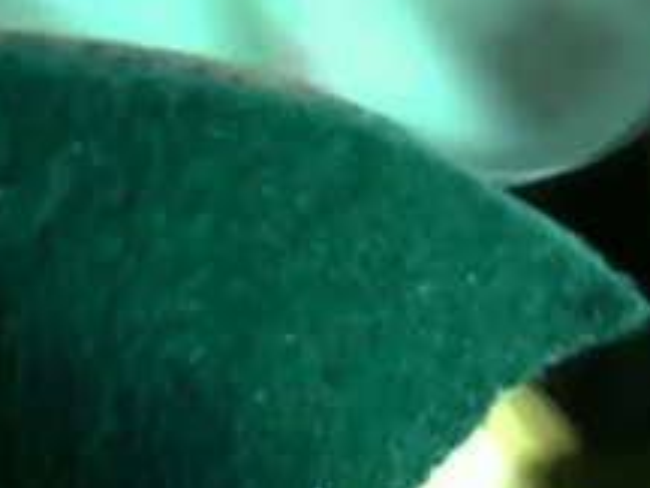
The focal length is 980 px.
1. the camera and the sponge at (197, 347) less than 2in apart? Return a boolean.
false
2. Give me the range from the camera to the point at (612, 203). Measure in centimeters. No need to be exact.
35cm
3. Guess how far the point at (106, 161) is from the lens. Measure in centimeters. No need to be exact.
8cm
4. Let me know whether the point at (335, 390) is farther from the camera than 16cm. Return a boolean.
false
